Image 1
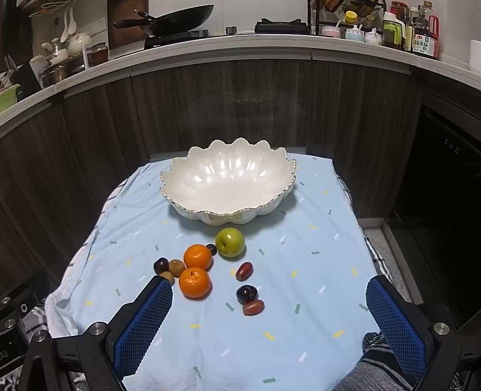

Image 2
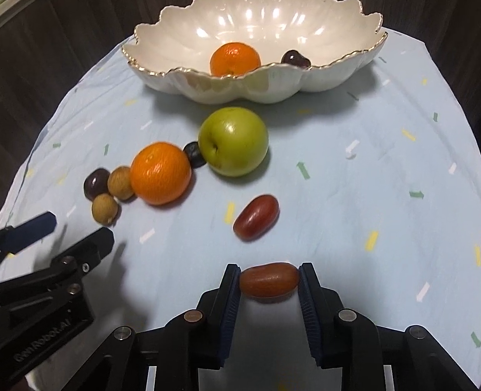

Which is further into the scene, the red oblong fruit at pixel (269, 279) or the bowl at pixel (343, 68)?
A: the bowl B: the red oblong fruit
A
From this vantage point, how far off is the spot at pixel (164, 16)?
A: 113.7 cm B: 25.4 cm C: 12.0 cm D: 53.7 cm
B
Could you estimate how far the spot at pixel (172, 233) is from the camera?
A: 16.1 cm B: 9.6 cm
A
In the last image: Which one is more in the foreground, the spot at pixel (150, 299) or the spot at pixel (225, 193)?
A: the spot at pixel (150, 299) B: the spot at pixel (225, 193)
A
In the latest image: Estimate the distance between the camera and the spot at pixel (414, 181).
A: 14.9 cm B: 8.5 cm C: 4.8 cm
A
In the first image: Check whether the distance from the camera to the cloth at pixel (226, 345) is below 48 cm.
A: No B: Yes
B
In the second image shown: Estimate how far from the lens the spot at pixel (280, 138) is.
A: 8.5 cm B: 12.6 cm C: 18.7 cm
C
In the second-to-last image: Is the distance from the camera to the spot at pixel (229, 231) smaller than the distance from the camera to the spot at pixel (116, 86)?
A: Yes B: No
A
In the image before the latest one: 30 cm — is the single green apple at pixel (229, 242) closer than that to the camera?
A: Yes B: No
B
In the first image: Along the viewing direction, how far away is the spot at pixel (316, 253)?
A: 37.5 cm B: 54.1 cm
A
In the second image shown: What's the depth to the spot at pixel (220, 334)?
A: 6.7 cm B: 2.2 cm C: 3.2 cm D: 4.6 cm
A
